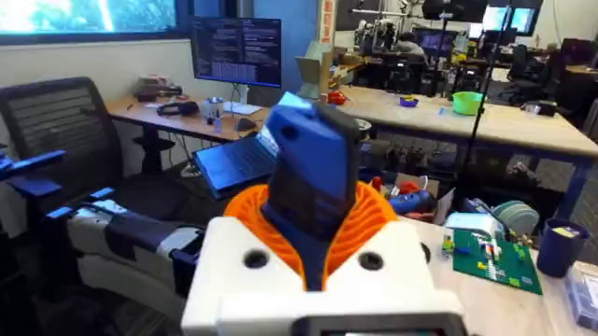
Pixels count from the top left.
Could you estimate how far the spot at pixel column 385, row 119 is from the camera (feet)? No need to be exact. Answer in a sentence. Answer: It's about 7 ft away.
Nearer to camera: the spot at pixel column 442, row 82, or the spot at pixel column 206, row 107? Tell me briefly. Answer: The spot at pixel column 206, row 107, it seems.
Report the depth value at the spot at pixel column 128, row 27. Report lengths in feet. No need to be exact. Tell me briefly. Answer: About 8 ft.
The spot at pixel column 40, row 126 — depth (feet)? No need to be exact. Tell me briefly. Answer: Looks like 5 ft.
